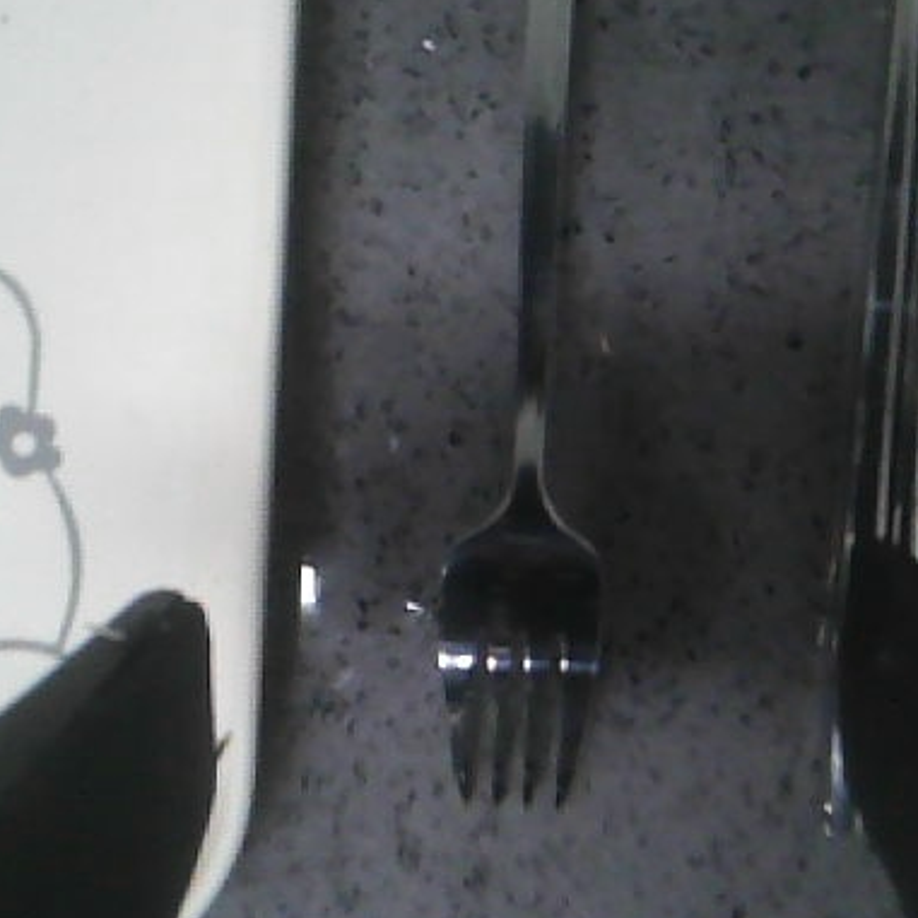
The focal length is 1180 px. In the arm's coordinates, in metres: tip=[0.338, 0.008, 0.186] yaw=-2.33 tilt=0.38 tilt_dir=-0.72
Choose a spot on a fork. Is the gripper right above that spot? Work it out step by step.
Fork: at (521, 601)
Where the gripper would land: (543, 556)
Offset right in the picture ~ -0.003 m
Offset up in the picture ~ -0.007 m
Picture right, in the arm's axes = (cos(yaw), sin(yaw)) = (cos(-2.33), sin(-2.33)) = (-0.688, -0.725)
Picture up, in the arm's axes = (-sin(yaw), cos(yaw)) = (0.725, -0.688)
Move = offset right * picture right + offset up * picture up = -0.003 * (-0.688, -0.725) + (-0.007) * (0.725, -0.688) = (-0.003, 0.007) m
New position = tip + move = (0.338, 0.008) + (-0.003, 0.007) = (0.335, 0.015) m
Distance to move = sqrt((-0.003)**2 + 0.007**2) = 0.008 m
Lined up (within 0.02 m)? 0.008 < 0.02, so yes
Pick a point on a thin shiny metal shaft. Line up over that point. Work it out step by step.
Thin shiny metal shaft: at (890, 490)
Where the gripper would land: (543, 556)
Offset right in the picture ~ 0.055 m
Offset up in the picture ~ 0.009 m
Picture right, in the arm's axes = (cos(yaw), sin(yaw)) = (cos(-2.33), sin(-2.33)) = (-0.688, -0.725)
Picture up, in the arm's axes = (-sin(yaw), cos(yaw)) = (0.725, -0.688)
Move = offset right * picture right + offset up * picture up = 0.055 * (-0.688, -0.725) + 0.009 * (0.725, -0.688) = (-0.031, -0.046) m
New position = tip + move = (0.338, 0.008) + (-0.031, -0.046) = (0.307, -0.038) m
Distance to move = sqrt((-0.031)**2 + (-0.046)**2) = 0.055 m
Lined up to begin with (within 0.02 m)? 0.055 >= 0.02, so no
